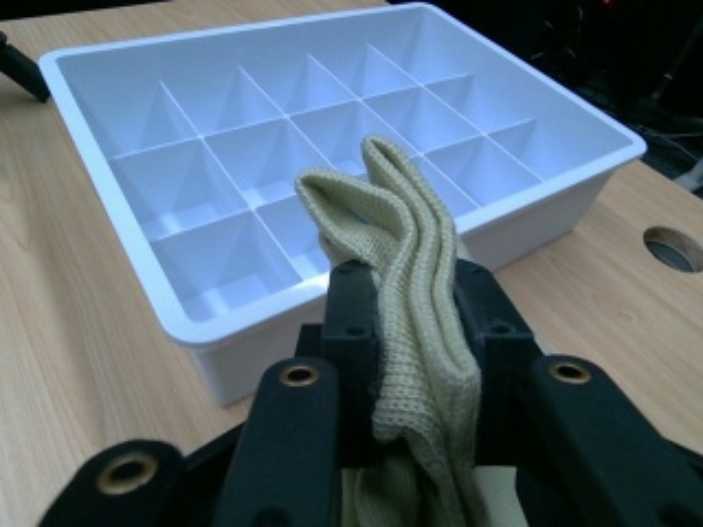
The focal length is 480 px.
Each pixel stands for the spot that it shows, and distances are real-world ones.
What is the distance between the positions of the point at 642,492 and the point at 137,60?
352 mm

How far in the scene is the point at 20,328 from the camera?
0.260 m

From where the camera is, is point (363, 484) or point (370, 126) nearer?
point (363, 484)

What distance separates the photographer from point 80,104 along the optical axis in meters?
0.313

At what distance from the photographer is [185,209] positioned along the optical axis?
324mm

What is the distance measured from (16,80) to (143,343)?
265 millimetres

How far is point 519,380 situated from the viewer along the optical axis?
0.074 m

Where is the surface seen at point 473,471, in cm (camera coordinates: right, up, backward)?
(2.1, -3.6, -8.1)

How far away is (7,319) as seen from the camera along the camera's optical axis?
0.262 metres

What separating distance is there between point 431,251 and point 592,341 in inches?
9.45

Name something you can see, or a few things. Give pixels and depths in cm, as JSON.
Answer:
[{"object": "tray", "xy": [201, 330], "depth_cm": 17.6}, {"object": "cloth", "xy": [414, 286], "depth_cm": 9.2}]

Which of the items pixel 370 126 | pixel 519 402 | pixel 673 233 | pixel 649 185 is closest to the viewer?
pixel 519 402

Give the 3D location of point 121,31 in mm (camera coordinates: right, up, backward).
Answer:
(-234, 237, -494)

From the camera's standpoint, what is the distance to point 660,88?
1.698m

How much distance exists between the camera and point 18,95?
0.397 meters

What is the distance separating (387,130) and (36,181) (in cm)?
24.4

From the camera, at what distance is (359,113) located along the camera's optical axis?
34.9 centimetres

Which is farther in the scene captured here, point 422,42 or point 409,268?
point 422,42
